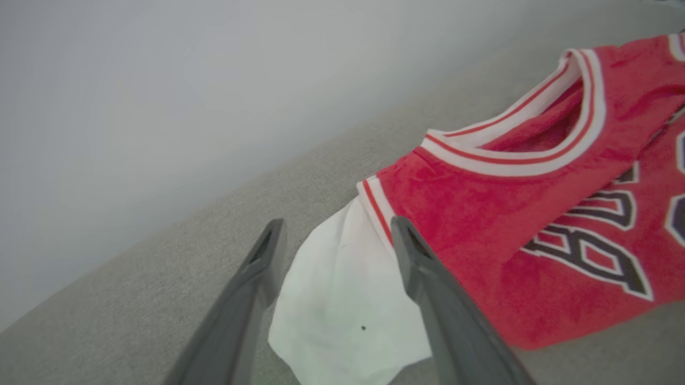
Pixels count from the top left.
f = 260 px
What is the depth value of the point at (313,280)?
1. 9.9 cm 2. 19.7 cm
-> 2.
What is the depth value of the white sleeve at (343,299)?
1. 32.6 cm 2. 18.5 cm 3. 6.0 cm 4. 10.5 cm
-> 2.
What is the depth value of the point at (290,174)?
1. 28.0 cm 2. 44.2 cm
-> 1.
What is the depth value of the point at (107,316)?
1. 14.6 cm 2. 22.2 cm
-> 2.
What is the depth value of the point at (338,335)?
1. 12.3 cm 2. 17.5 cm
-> 2.
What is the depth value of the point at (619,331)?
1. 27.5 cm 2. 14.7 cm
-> 2.
